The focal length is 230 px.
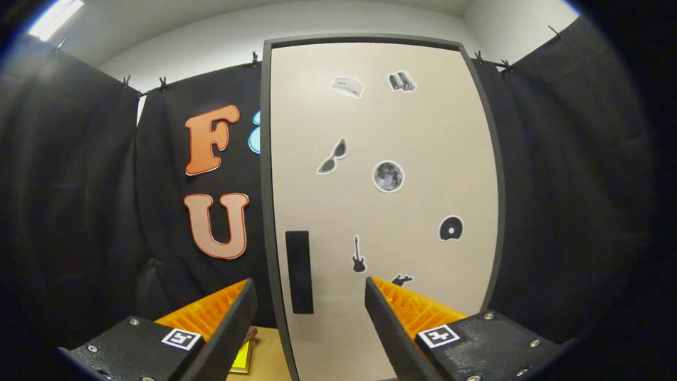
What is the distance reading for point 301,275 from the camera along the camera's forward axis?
1.007 ft

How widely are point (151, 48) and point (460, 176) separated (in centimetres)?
190.1

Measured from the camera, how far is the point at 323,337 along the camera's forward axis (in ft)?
1.031

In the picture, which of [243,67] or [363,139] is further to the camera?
[243,67]

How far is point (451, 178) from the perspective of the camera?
308mm

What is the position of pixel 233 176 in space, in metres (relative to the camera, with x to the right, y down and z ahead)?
(-0.392, -0.060, 0.807)

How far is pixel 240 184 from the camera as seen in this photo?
804 mm

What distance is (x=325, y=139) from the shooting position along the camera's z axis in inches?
12.01

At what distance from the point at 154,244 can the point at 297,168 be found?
2.920 feet

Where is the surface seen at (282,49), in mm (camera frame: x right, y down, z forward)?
(-83, -263, 306)

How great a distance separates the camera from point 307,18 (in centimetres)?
97.7

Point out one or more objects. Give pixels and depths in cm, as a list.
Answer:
- closed beige cabinet door (385, 204): 30.6 cm

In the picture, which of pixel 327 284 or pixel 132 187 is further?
pixel 132 187

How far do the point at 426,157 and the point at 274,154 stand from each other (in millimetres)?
211

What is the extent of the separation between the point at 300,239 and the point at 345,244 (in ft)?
0.203

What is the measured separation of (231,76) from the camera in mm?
840

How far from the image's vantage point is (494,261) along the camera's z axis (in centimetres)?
30.2

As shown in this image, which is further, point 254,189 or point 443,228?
point 254,189
